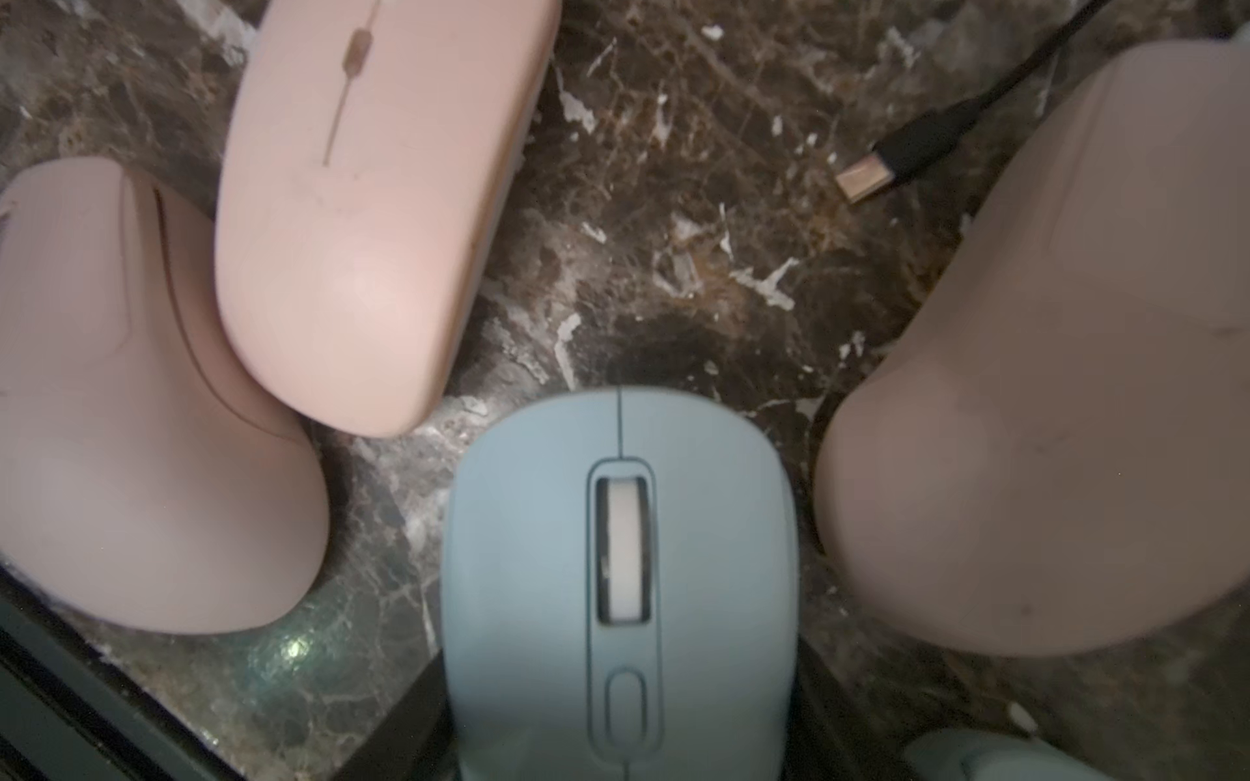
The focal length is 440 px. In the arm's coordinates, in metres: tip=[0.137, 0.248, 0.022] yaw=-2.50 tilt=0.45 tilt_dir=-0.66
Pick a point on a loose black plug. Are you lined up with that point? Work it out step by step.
Loose black plug: at (871, 176)
Going straight down, the gripper lands at: (625, 636)
Offset right in the image ≈ 0.050 m
Offset up in the image ≈ 0.092 m
Image right, in the arm's axes = (cos(yaw), sin(yaw)) = (cos(-2.50), sin(-2.50)) = (-0.801, -0.598)
Image up, in the arm's axes = (-sin(yaw), cos(yaw)) = (0.598, -0.801)
Move = offset right × image right + offset up × image up = 0.050 × (-0.801, -0.598) + 0.092 × (0.598, -0.801) = (0.015, -0.104) m
Target = tip + move = (0.137, 0.248) + (0.015, -0.104) = (0.152, 0.144) m
Distance to move = √(0.015² + (-0.104)²) = 0.105 m
Lined up (within 0.02 m)? 0.105 ≥ 0.02, so no
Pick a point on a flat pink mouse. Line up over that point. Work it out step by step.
Flat pink mouse: at (378, 204)
Going straight down, the gripper lands at: (625, 636)
Offset right in the image ≈ -0.046 m
Offset up in the image ≈ 0.083 m
Image right, in the arm's axes = (cos(yaw), sin(yaw)) = (cos(-2.50), sin(-2.50)) = (-0.801, -0.598)
Image up, in the arm's axes = (-sin(yaw), cos(yaw)) = (0.598, -0.801)
Move = offset right × image right + offset up × image up = -0.046 × (-0.801, -0.598) + 0.083 × (0.598, -0.801) = (0.086, -0.039) m
Target = tip + move = (0.137, 0.248) + (0.086, -0.039) = (0.223, 0.209) m
Distance to move = √(0.086² + (-0.039)²) = 0.094 m
Already lined up (within 0.02 m)? 0.094 ≥ 0.02, so no
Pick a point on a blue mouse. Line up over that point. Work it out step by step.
Blue mouse: at (618, 543)
Going straight down, the gripper lands at: (625, 636)
Offset right in the image ≈ 0.002 m
Offset up in the image ≈ 0.030 m
Image right, in the arm's axes = (cos(yaw), sin(yaw)) = (cos(-2.50), sin(-2.50)) = (-0.801, -0.598)
Image up, in the arm's axes = (-sin(yaw), cos(yaw)) = (0.598, -0.801)
Move = offset right × image right + offset up × image up = 0.002 × (-0.801, -0.598) + 0.030 × (0.598, -0.801) = (0.016, -0.025) m
Target = tip + move = (0.137, 0.248) + (0.016, -0.025) = (0.153, 0.223) m
Distance to move = √(0.016² + (-0.025)²) = 0.030 m
Already lined up (within 0.02 m)? 0.030 ≥ 0.02, so no
